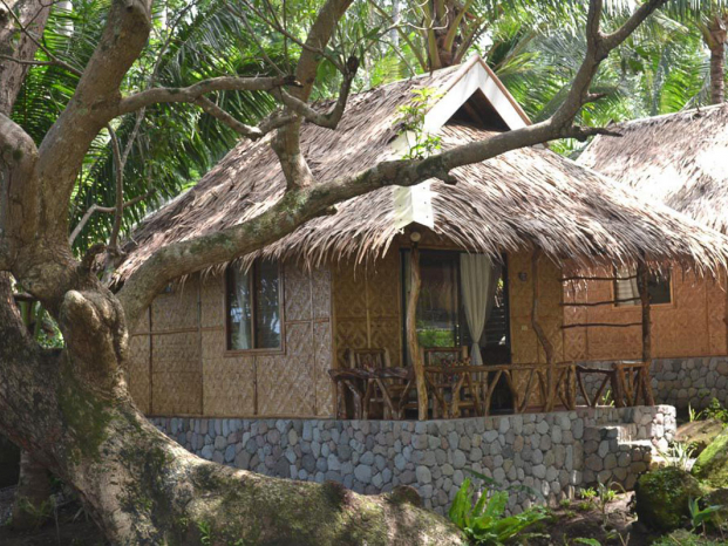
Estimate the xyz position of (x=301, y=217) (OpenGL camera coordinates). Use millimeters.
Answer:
(-440, 395, -6953)

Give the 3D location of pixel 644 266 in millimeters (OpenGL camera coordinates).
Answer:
(3107, 72, -10923)

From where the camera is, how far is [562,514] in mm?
9457

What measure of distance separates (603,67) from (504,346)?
1719 cm

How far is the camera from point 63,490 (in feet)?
36.8

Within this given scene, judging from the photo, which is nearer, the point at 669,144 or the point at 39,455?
the point at 39,455

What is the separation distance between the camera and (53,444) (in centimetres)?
653

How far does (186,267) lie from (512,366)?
383 centimetres

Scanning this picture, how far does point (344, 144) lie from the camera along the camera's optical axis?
10897 millimetres

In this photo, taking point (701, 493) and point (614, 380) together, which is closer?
point (701, 493)

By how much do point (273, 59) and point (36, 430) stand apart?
247 inches

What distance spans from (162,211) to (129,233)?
52 centimetres

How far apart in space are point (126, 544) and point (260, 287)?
465 cm

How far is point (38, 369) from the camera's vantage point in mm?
6584

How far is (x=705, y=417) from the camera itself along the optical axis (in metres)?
13.1

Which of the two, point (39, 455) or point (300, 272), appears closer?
point (39, 455)

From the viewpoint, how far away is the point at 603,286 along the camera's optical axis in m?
15.2

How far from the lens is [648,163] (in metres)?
15.4

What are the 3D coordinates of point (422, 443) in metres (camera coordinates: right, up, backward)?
(0.52, -1.51, -8.68)

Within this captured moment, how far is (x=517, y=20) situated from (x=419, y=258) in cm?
717

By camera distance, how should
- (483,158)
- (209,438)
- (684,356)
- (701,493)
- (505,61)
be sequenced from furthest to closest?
(505,61)
(684,356)
(209,438)
(701,493)
(483,158)

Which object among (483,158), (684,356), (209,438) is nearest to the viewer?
(483,158)

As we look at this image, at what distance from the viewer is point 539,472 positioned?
31.8ft
